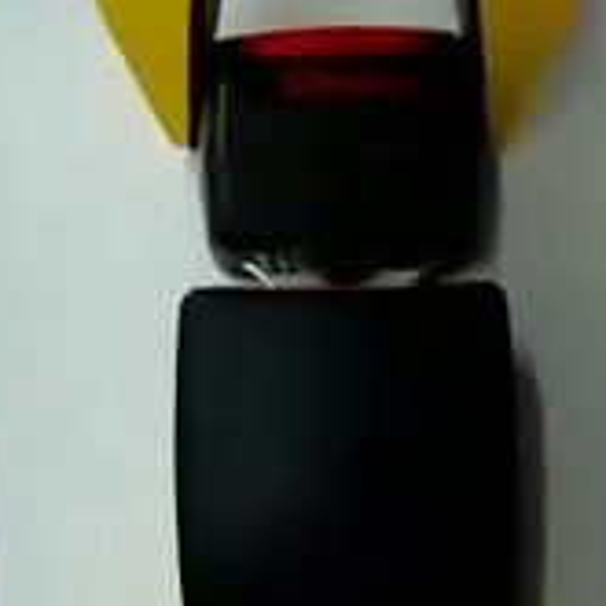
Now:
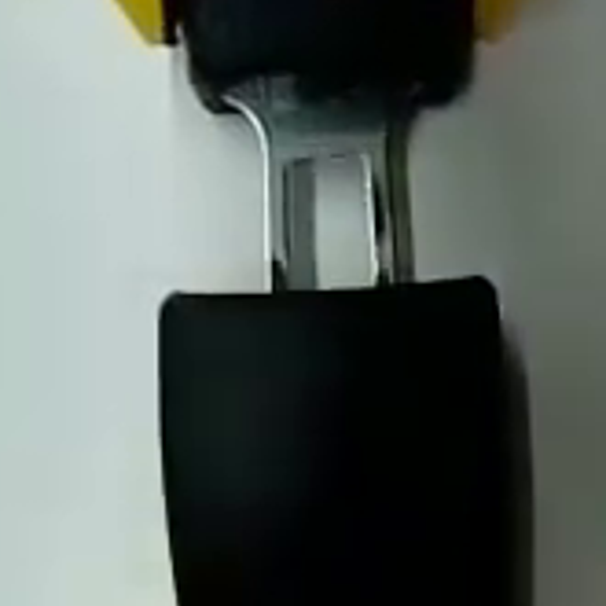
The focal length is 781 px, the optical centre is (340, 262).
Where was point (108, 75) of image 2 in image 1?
out of view
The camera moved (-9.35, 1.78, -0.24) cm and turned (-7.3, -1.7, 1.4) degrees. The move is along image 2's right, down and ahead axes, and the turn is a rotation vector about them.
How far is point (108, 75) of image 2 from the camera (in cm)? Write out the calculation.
Same point in image 1: out of view, so can't triangulate
Depth by eye ≈ 15.4 cm
